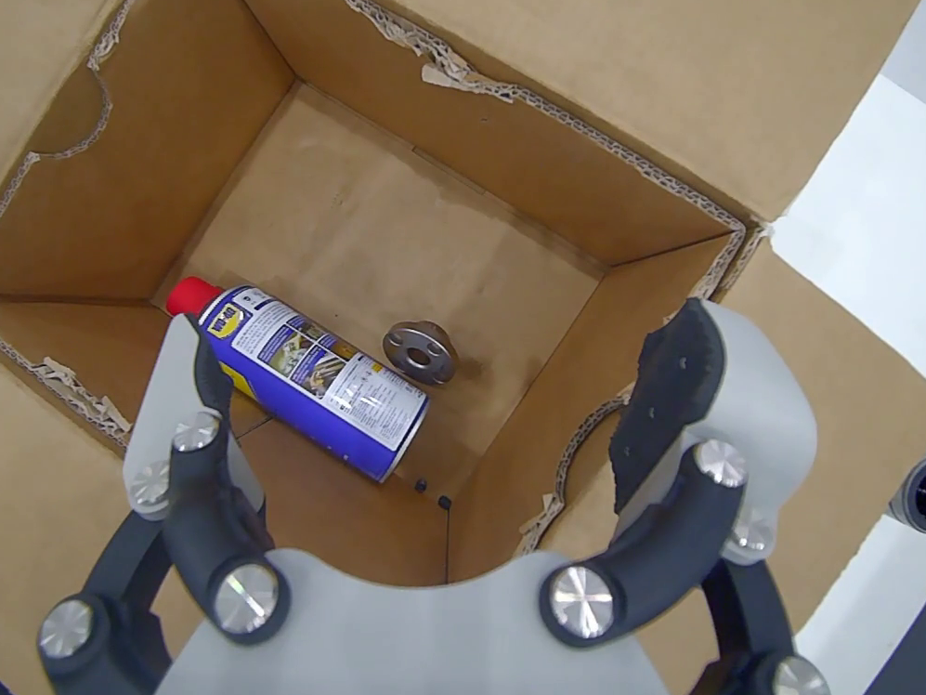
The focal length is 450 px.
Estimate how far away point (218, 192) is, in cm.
35.3
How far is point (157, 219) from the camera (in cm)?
31.1
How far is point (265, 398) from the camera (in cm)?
28.6
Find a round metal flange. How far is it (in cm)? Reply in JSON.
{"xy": [419, 354], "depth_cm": 31.5}
